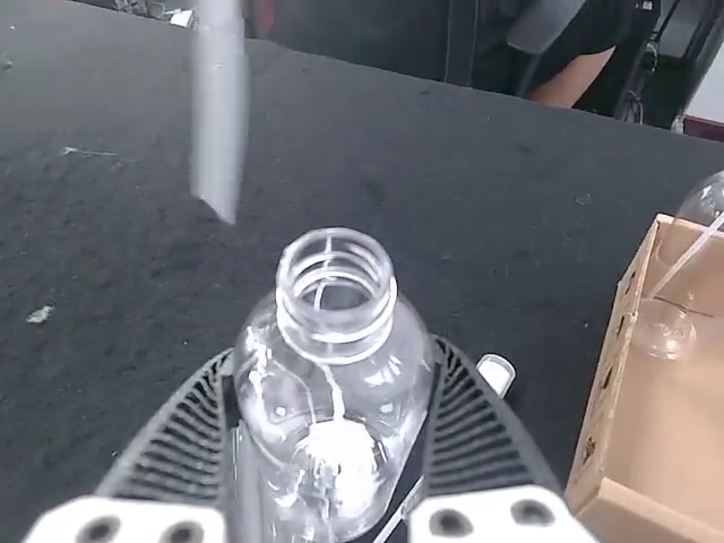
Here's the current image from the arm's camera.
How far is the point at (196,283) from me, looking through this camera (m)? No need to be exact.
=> 0.28 m
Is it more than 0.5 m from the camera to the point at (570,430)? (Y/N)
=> N
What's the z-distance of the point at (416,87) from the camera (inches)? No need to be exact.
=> 15 in
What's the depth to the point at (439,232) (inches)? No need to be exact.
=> 12 in
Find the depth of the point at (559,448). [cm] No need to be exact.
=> 22 cm
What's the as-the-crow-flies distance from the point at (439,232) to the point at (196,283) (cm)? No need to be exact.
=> 14 cm
